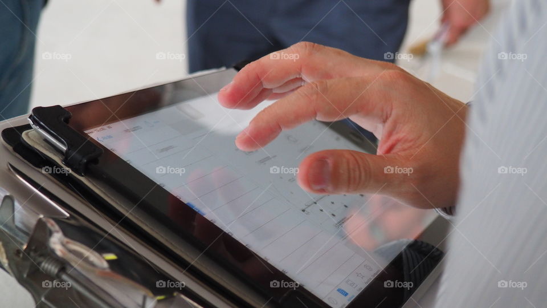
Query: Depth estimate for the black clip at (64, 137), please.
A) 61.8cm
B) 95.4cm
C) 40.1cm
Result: C
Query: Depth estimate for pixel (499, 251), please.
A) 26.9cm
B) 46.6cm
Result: A
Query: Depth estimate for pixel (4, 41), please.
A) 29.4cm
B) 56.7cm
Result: B
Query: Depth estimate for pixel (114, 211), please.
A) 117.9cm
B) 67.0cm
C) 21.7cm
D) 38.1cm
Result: D
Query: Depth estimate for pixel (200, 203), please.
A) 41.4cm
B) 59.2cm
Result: A
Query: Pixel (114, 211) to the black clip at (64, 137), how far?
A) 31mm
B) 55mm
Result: B
